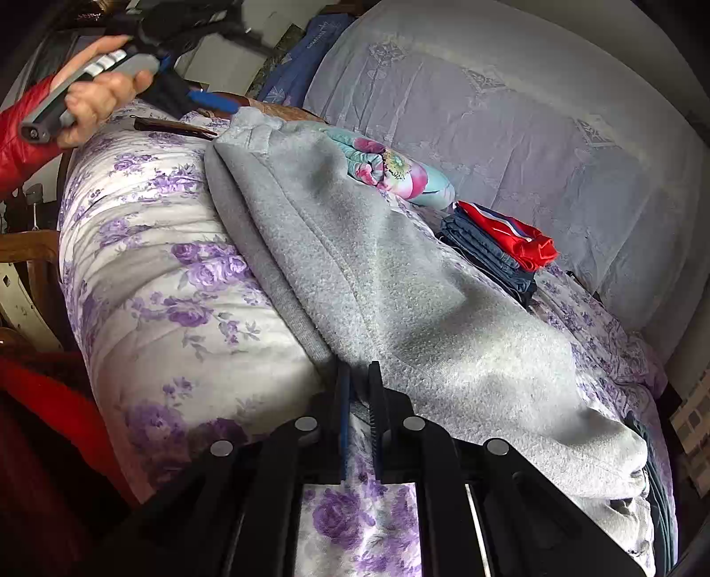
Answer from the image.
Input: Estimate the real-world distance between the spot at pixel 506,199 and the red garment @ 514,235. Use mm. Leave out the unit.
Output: 366
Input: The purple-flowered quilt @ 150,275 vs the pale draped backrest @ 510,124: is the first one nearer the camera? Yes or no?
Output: yes
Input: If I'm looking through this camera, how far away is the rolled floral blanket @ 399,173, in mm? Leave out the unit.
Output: 600
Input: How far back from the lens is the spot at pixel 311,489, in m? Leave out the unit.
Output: 0.074
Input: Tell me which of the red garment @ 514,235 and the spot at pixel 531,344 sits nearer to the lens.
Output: spot at pixel 531,344
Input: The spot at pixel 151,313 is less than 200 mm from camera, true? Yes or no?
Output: yes
